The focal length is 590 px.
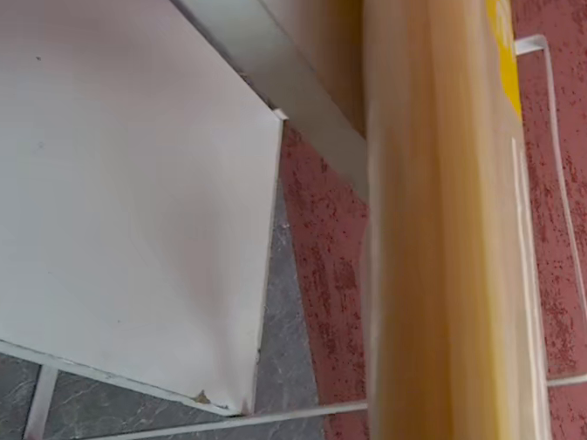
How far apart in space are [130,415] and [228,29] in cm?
45.9

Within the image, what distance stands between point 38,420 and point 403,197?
0.424m

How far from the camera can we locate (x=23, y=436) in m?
0.434

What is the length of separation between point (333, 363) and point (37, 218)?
577 mm

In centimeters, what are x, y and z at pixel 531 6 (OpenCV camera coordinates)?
(27.9, -23.8, 65.4)

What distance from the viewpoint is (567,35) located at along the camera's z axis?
0.634 m

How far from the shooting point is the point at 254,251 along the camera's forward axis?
391 millimetres

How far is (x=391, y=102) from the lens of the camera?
0.264 ft

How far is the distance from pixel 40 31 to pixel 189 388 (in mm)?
166

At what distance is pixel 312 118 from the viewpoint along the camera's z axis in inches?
4.27

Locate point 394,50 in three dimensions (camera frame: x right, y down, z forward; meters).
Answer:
(0.014, -0.022, 0.082)

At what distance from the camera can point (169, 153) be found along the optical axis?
1.128 ft

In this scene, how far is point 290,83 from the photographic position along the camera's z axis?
0.101m

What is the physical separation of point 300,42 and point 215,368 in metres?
0.269

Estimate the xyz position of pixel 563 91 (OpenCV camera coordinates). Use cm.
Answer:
(31.3, -14.2, 63.7)

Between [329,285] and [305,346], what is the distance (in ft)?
0.319

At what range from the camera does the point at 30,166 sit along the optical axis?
0.897 feet

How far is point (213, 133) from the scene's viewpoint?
0.381 metres
